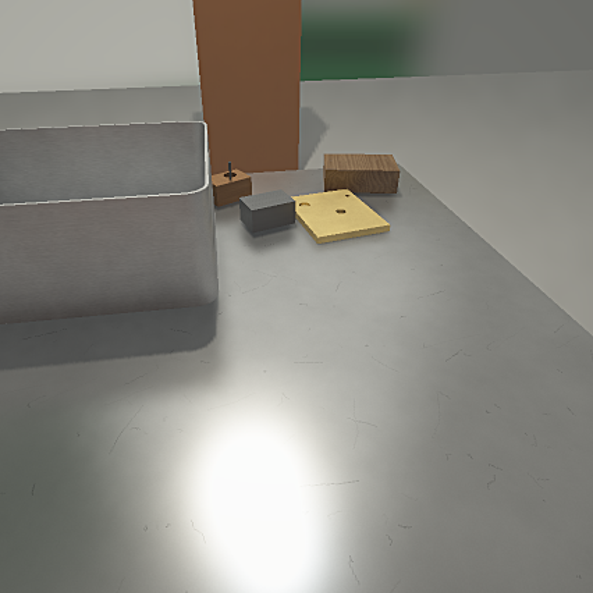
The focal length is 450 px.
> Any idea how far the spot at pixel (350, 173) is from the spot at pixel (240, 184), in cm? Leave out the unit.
16.9
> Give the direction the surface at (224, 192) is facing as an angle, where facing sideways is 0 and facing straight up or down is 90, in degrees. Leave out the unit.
0
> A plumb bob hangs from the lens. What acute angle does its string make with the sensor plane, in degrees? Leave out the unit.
37
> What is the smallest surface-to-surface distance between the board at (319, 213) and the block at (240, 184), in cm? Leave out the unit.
5.5
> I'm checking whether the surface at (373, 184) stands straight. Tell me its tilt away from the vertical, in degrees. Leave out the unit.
0
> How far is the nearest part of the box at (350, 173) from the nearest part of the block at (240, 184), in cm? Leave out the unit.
11.4
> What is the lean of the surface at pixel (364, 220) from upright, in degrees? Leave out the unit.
90
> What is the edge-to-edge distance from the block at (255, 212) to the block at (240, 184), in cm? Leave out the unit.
5.5
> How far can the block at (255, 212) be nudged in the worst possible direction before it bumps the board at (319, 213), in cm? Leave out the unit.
0.6
